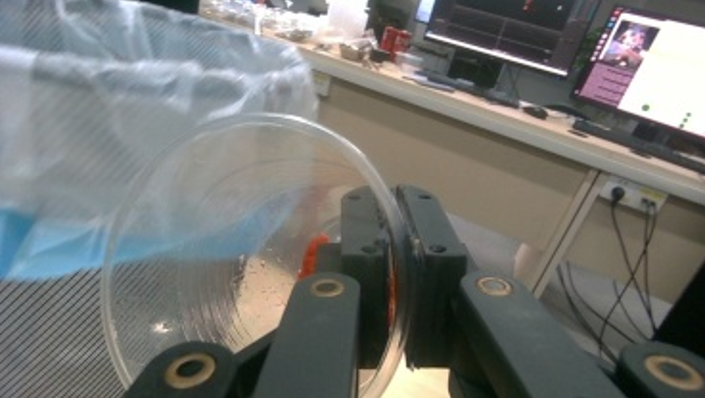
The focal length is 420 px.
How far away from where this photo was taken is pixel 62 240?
0.524ft

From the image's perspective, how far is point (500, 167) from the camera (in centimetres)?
141.0

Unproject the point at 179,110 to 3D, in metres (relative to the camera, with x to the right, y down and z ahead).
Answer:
(-0.065, -0.033, 0.154)

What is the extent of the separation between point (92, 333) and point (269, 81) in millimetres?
159

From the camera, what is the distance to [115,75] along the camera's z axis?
0.143 metres

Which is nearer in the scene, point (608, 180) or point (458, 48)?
point (608, 180)

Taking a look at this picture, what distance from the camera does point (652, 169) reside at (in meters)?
1.266

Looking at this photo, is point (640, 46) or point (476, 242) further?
point (476, 242)

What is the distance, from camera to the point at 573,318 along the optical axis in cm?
171.6

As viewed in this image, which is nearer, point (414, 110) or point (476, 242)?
point (414, 110)

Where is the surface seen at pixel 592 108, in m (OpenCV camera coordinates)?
(0.920, -0.349, 1.592)

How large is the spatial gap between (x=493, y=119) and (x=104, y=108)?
4.407 ft

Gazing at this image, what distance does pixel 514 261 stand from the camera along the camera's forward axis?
6.537ft

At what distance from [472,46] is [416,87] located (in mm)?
423

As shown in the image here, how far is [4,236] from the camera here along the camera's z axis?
0.148 meters

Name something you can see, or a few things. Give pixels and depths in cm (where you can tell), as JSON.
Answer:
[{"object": "cup", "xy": [248, 249]}, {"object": "blue-rimmed translucent bag", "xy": [56, 125], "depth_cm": 14.0}]

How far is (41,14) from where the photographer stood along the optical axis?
284 mm

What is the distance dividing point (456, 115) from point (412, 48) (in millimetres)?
528
